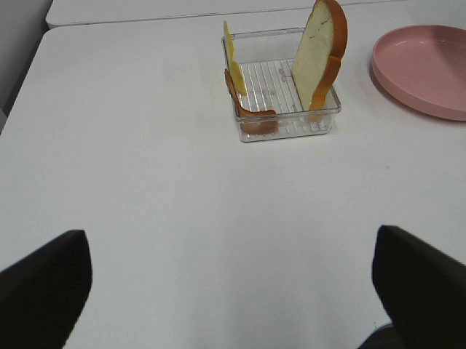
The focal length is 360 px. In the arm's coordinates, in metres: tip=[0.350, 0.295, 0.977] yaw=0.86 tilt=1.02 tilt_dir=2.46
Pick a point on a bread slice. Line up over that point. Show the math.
Bread slice: pixel (322, 45)
Where the gripper would land: below the picture
Gap right in the picture ≈ 0.109 m
Gap up in the picture ≈ 0.336 m
Picture right, in the arm's axes = (cos(yaw), sin(yaw)) = (cos(0.86), sin(0.86)) = (0.652, 0.758)
Picture up, in the arm's axes = (-sin(yaw), cos(yaw)) = (-0.758, 0.652)
Move = gap right × picture right + gap up × picture up = 0.109 × (0.652, 0.758) + 0.336 × (-0.758, 0.652) = (-0.184, 0.302) m
Goal = tip + move = (0.350, 0.295) + (-0.184, 0.302) = (0.166, 0.597) m
Distance to move = √((-0.184)² + 0.302²) = 0.354 m
Already lined up (within 0.02 m)? 0.354 ≥ 0.02, so no
